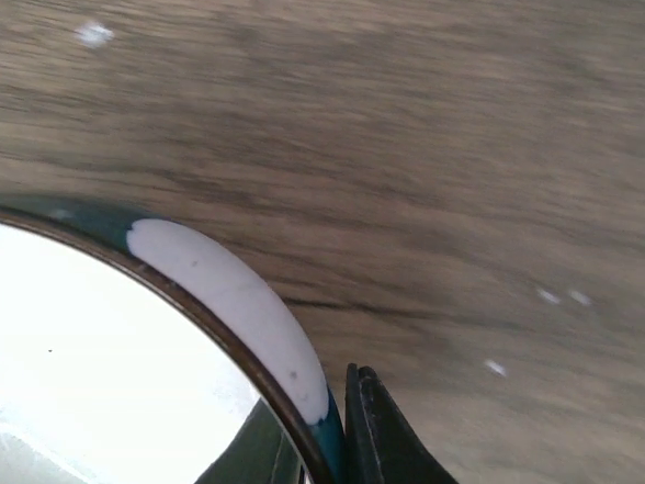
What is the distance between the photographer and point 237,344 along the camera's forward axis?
64mm

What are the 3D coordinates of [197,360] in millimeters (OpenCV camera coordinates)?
(-29, 28, 100)

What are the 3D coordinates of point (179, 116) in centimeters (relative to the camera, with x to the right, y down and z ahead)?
(-4.2, -3.7, 12.4)

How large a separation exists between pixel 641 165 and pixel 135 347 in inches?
5.53

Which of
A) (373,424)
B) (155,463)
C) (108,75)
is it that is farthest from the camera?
(108,75)

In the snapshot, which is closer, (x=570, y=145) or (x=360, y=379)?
(x=360, y=379)

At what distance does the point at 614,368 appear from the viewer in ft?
0.388

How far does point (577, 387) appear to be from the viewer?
11.9 centimetres

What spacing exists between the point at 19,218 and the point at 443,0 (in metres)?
0.117

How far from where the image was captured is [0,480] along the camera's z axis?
0.364ft

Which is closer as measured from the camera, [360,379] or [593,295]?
[360,379]

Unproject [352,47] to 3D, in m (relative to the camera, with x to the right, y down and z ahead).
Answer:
(0.009, -0.055, 0.121)

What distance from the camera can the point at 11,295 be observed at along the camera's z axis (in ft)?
0.319

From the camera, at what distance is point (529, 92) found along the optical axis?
0.389 ft

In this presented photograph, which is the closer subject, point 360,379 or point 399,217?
point 360,379

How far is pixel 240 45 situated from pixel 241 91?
0.044ft

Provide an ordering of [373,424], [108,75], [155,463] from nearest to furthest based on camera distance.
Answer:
[373,424] → [155,463] → [108,75]

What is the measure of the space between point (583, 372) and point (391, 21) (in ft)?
0.368

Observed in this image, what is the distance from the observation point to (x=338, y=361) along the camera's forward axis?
0.123 meters

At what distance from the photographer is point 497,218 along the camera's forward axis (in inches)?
4.71

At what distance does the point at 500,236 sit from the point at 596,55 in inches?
2.22

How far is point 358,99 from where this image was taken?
0.121m

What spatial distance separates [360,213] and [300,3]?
2.47 inches
